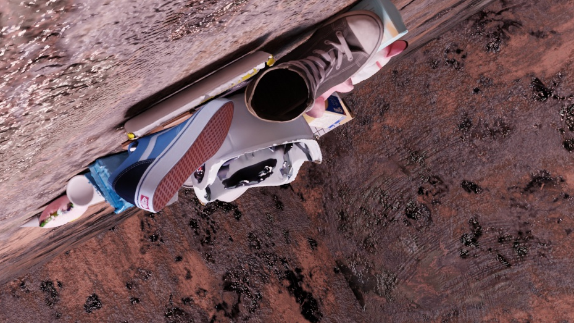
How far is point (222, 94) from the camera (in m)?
0.899
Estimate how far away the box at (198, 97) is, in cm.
75.1
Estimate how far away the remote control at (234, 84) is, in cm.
86.3
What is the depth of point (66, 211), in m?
1.019
